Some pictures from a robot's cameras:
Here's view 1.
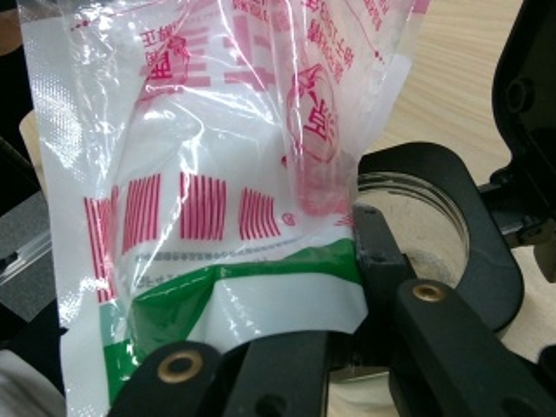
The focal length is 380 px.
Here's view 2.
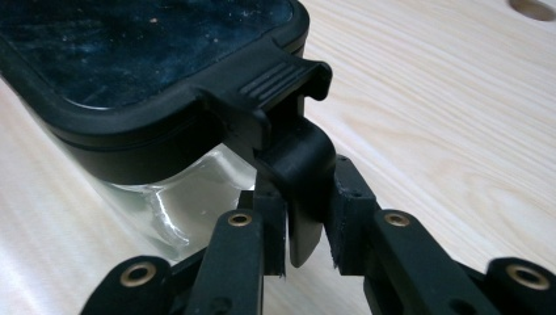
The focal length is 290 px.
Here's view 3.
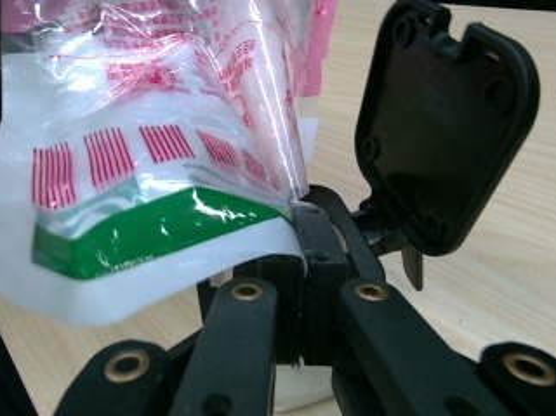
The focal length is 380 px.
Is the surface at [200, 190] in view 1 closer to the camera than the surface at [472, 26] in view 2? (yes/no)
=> Yes.
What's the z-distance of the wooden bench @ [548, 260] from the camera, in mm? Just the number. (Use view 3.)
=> 230
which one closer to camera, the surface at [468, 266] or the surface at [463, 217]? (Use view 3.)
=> surface at [463, 217]
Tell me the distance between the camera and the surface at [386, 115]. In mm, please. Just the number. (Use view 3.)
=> 155
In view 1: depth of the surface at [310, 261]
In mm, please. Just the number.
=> 77
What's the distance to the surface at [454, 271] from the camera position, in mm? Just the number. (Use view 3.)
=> 234
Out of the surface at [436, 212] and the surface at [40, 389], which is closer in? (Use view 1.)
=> surface at [436, 212]
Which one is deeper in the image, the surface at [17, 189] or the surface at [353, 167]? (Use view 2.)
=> surface at [17, 189]
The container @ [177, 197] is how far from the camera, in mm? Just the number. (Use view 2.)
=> 133
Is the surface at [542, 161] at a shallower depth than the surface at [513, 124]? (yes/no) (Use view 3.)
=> No.
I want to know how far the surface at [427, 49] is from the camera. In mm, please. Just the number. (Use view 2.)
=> 234
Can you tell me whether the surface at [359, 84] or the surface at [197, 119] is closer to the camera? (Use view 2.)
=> surface at [197, 119]
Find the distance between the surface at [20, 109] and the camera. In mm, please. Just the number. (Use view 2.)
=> 165
